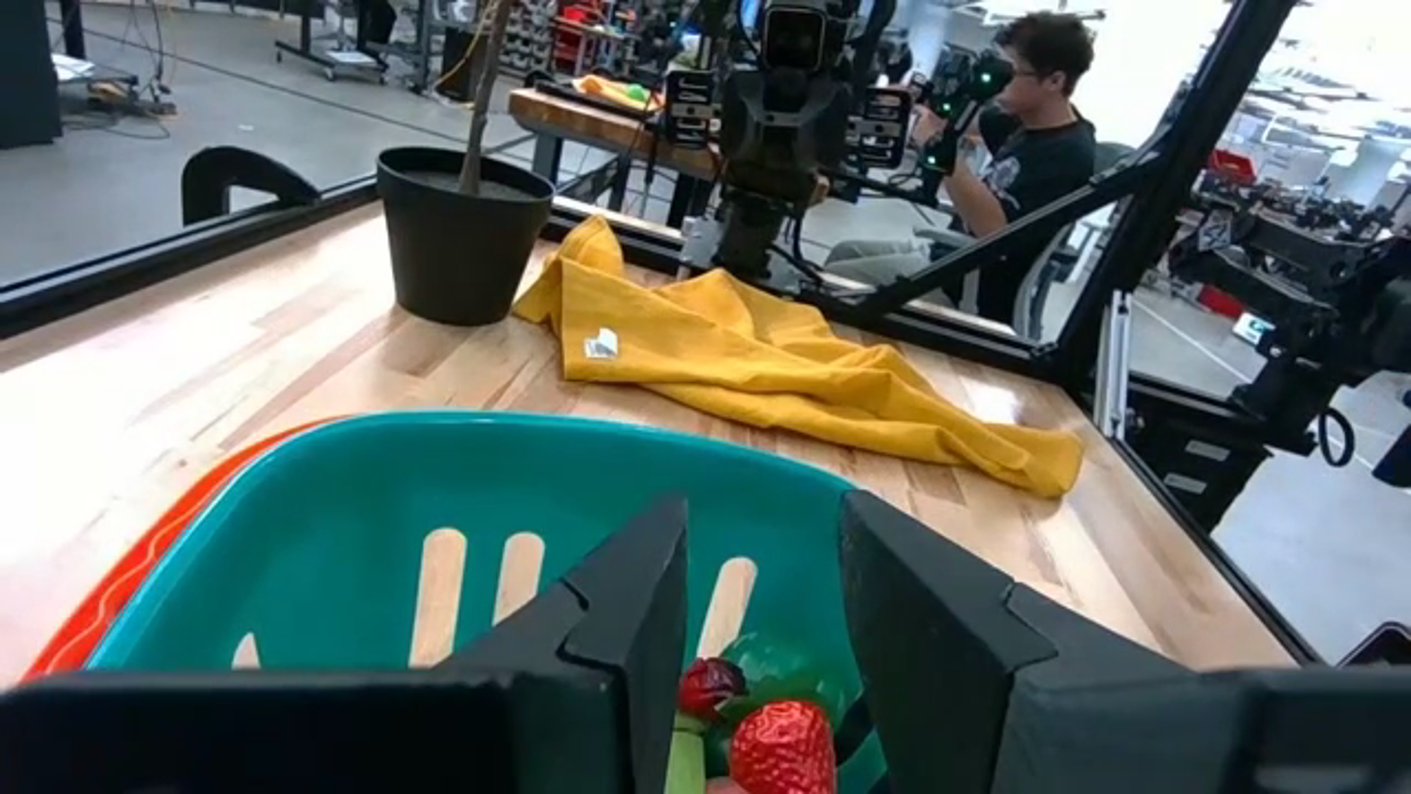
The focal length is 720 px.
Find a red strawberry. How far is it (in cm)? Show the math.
Pixel: (781, 746)
Endpoints: (730, 746), (832, 746)
Apparent size = 832 - 730 = 102 px
Actual size ≈ 3.0 cm
Distance = focal length * actual size / apparent size = 720 * 3.0 / 102 = 21.2 cm
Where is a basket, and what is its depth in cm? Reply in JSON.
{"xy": [400, 526], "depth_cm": 23.3}
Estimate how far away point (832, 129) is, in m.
0.51
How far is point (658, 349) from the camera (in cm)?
52.4
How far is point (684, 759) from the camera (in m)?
0.22
